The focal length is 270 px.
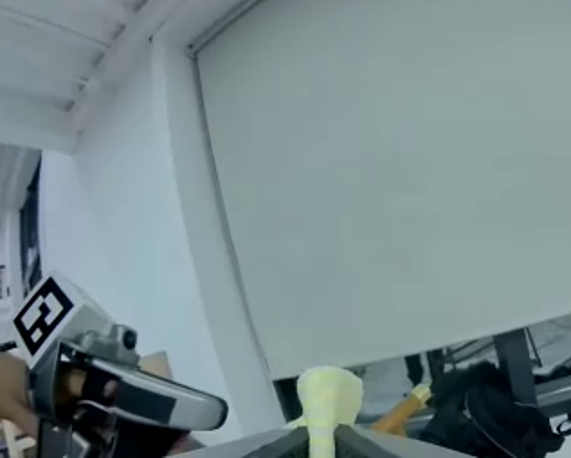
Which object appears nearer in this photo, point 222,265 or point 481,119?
point 481,119

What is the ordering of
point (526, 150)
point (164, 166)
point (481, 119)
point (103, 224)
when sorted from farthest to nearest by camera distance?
1. point (103, 224)
2. point (164, 166)
3. point (481, 119)
4. point (526, 150)

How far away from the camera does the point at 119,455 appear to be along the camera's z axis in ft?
0.471

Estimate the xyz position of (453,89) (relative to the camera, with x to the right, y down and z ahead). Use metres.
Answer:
(0.506, -0.471, 0.757)

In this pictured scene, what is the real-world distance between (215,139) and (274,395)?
116.8 centimetres

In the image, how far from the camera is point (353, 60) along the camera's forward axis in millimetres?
959

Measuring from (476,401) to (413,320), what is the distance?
0.328 m

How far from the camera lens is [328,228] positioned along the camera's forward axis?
0.920m

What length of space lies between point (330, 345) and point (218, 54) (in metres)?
1.516

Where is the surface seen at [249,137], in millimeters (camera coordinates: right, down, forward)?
(-154, -386, 1174)

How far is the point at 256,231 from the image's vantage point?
108.6 centimetres

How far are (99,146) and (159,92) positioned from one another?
0.675 m

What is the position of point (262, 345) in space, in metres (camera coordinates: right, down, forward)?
(-0.102, 0.456, 1.013)

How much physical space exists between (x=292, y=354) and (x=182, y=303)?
0.465 metres

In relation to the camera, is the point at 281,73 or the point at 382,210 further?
the point at 281,73

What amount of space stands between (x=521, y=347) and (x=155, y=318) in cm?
137.9

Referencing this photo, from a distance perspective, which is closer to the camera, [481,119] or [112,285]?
[481,119]

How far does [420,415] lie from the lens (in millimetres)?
808

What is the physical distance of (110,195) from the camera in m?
1.431

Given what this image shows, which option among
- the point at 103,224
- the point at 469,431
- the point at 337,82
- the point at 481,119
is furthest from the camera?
the point at 103,224

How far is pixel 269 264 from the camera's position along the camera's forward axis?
1.035 metres

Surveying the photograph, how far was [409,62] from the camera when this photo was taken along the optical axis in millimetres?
844

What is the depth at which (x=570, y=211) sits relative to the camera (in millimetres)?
526
